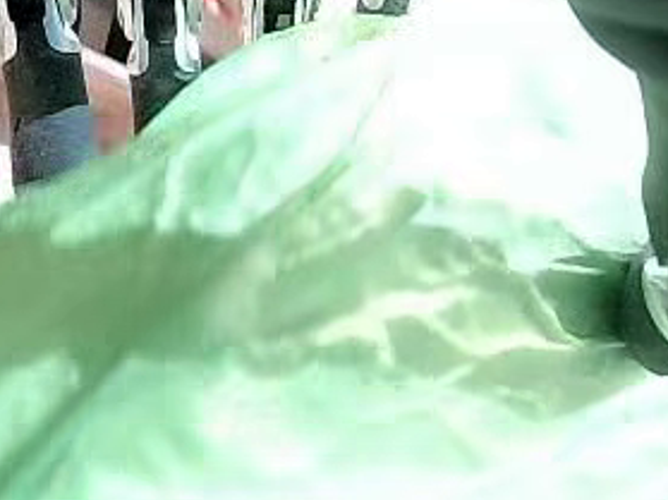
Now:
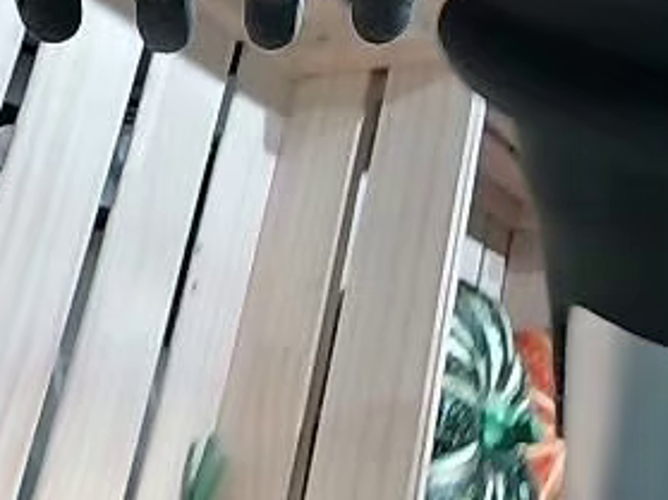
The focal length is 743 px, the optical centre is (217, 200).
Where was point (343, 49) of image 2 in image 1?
out of view
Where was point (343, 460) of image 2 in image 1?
out of view
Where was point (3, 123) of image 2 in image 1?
out of view
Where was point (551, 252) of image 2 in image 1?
on the gripper
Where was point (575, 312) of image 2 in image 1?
on the gripper
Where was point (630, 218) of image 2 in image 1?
on the gripper
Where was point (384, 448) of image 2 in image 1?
out of view
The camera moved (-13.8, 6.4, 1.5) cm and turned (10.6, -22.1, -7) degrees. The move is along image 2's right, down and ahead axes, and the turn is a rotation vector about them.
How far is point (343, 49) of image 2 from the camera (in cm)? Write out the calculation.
In image 1: out of view, so can't triangulate
Depth by eye ≈ 51.9 cm
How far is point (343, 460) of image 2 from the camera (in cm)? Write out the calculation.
In image 1: out of view, so can't triangulate
Depth by eye ≈ 44.2 cm
